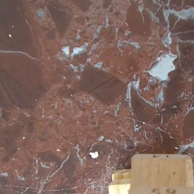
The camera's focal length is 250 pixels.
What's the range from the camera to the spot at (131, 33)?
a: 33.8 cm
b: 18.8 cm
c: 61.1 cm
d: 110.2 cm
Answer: b
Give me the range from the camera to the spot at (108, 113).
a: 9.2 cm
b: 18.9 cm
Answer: b
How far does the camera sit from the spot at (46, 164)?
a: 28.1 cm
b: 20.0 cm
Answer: b
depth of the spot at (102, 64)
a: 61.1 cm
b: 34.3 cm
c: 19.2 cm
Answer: c
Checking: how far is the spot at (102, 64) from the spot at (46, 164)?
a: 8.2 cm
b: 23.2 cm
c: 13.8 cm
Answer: a
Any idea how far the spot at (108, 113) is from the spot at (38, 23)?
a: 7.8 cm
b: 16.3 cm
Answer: a
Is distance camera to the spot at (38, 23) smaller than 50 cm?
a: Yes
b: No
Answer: a
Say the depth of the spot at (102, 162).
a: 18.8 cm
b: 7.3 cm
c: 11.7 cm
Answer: a
